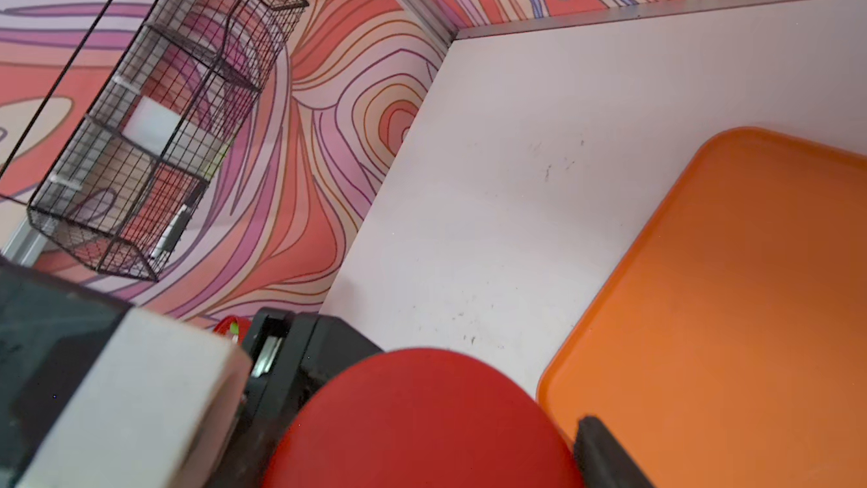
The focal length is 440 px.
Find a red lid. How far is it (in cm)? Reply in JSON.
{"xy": [417, 479], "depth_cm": 7.7}
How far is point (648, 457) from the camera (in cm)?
34.1
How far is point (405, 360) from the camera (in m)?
0.091
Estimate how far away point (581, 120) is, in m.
0.534
